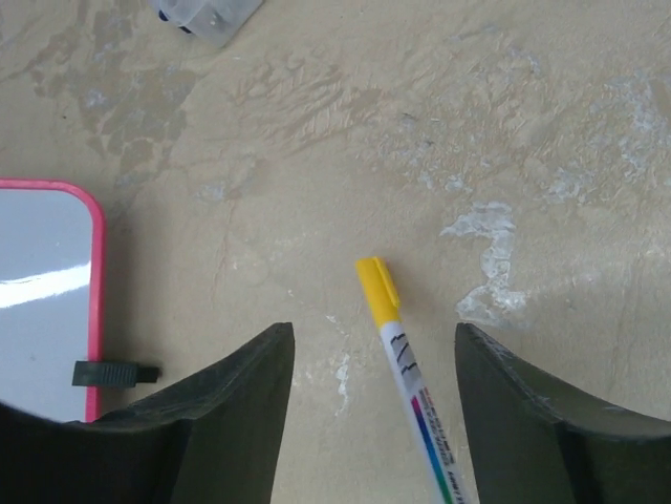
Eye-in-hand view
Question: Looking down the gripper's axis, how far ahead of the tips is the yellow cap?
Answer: Around 0.045 metres

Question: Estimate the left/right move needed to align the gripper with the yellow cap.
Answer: 0.003 metres to the right

